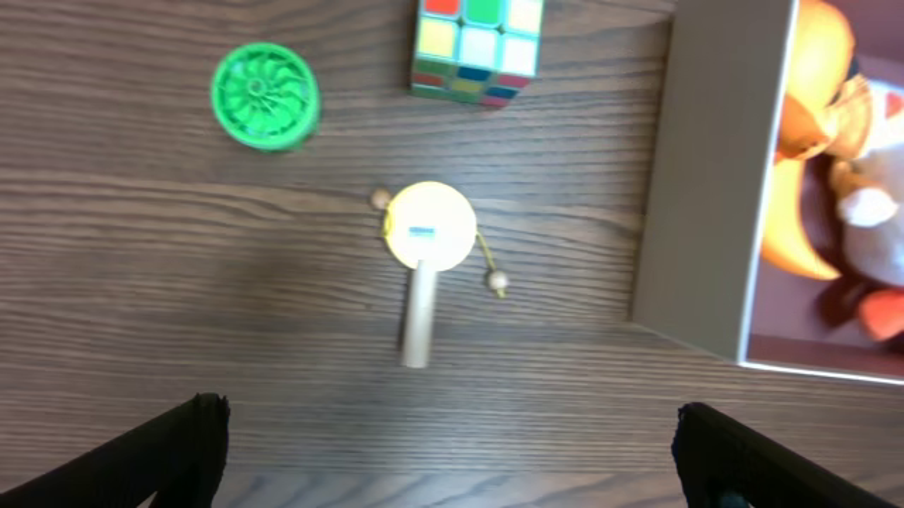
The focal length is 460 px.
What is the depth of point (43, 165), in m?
0.235
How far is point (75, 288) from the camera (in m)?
0.240
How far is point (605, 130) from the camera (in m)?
0.274
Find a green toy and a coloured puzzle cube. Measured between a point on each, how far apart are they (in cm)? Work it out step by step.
Green toy: pixel (264, 93), depth ≈ 22.6 cm
Coloured puzzle cube: pixel (478, 34), depth ≈ 20.5 cm
Gap in the image plane ≈ 10.6 cm
Depth gap = 22.6 − 20.5 = 2.1 cm
Straight-line distance = √(gap in the image plane² + depth gap²) = √(10.6² + 2.1²) = 10.8 cm
